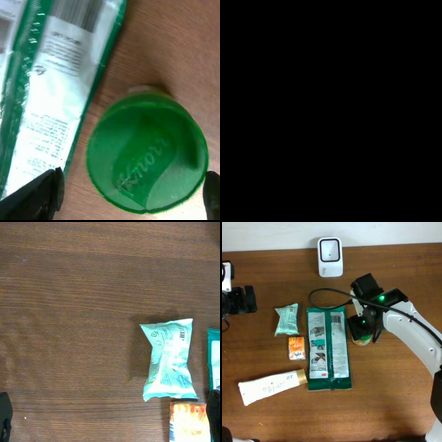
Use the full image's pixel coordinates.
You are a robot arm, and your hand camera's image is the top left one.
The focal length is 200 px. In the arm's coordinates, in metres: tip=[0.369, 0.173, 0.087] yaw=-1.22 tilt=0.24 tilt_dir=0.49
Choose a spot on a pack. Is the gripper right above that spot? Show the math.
Pack: at (38, 91)
Where the gripper would land: (128, 168)
Gap right in the image ≈ -0.078 m
Gap up in the image ≈ 0.034 m
Image right, in the arm's axes = (cos(yaw), sin(yaw)) = (cos(-1.22), sin(-1.22)) = (0.344, -0.939)
Image up, in the arm's axes = (-sin(yaw), cos(yaw)) = (0.939, 0.344)
Move = gap right × image right + gap up × image up = -0.078 × (0.344, -0.939) + 0.034 × (0.939, 0.344) = (0.005, 0.085) m
Target = tip + move = (0.369, 0.173) + (0.005, 0.085) = (0.374, 0.258) m
Length of the move = √(0.005² + 0.085²) = 0.085 m
Lined up (within 0.02 m)? 0.085 ≥ 0.02, so no
